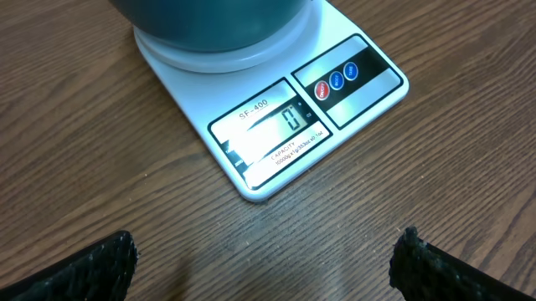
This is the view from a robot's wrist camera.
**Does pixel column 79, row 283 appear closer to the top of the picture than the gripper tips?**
No.

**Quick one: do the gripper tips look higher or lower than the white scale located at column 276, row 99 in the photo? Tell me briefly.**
In the photo, the gripper tips appear lower than the white scale located at column 276, row 99.

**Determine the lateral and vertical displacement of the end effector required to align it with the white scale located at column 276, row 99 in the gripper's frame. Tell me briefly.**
Move 6 millimeters right and 21 millimeters up.

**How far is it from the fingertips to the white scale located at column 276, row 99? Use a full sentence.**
The gap between the jaw tips and the white scale located at column 276, row 99 is about 120 millimeters.

